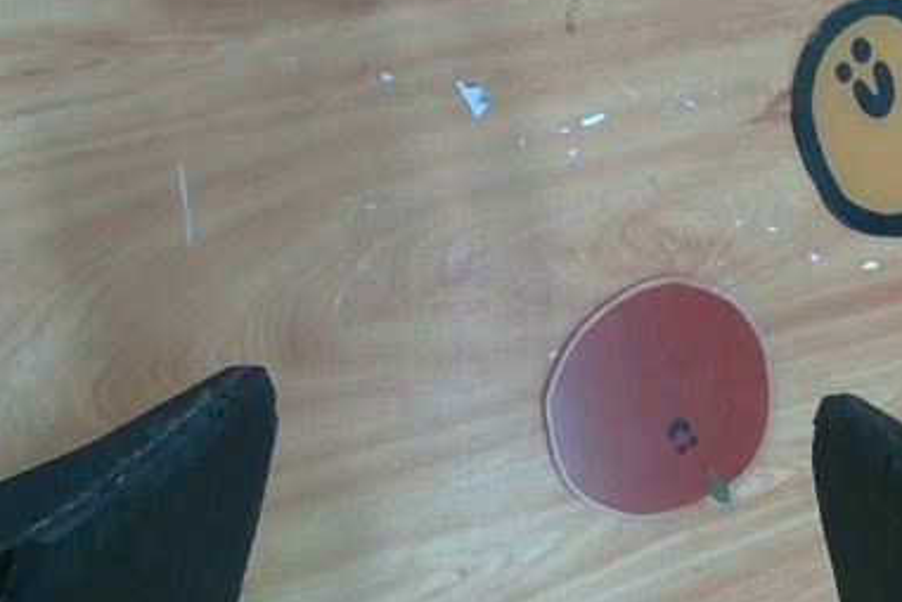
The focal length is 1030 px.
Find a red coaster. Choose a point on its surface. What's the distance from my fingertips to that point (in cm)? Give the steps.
Where the fingertips would meet: at (541, 403), depth ≈ 14.9 cm
Red coaster: at (661, 399), depth ≈ 35.1 cm
Ahead = object depth − fingertip depth = 35.1 − 14.9 = 20.2 cm
Right of the fingertips ≈ 4.0 cm
Down from the fingertips ≈ 2.4 cm
Total distance = √(ahead² + right² + down²) = √(20.2² + 4.0² + 2.4²) = 20.7 cm
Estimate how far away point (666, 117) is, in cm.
35.2
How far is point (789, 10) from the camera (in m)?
0.37
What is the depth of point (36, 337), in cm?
27.6
